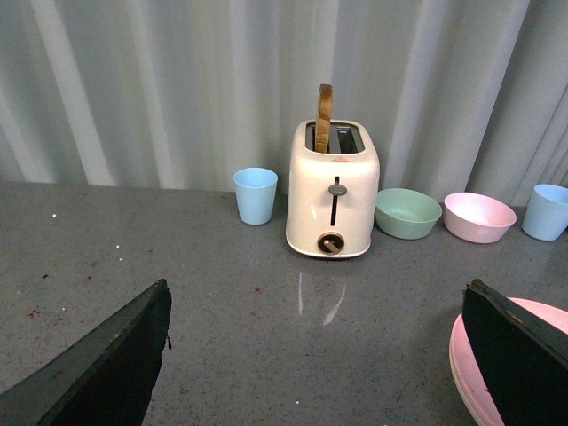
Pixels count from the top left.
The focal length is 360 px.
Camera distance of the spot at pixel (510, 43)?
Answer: 0.562 m
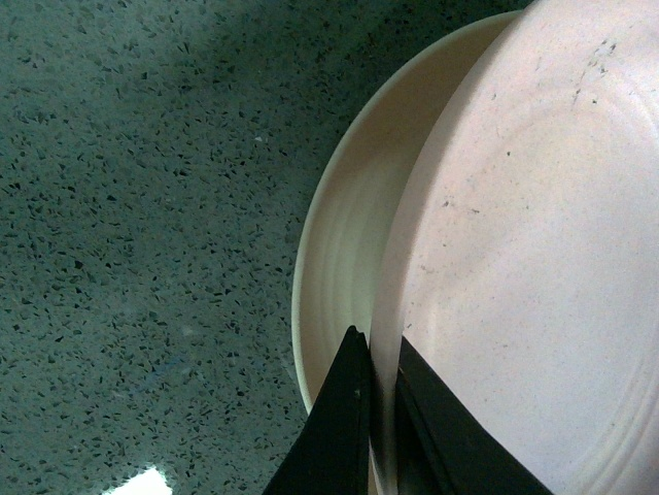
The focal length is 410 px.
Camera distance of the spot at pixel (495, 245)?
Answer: 0.122 m
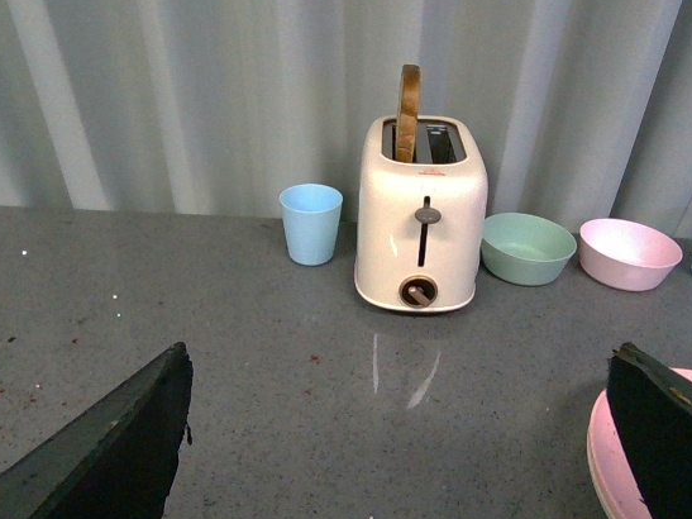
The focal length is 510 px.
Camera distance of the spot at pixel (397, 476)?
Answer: 0.393 m
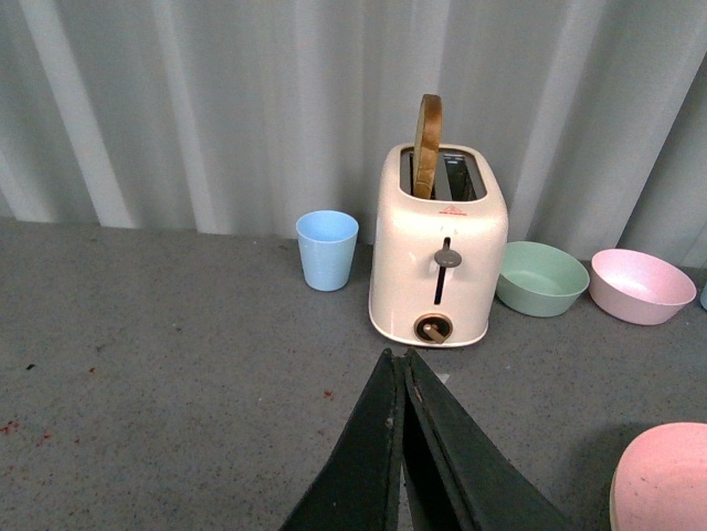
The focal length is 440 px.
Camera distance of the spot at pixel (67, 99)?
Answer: 0.573 m
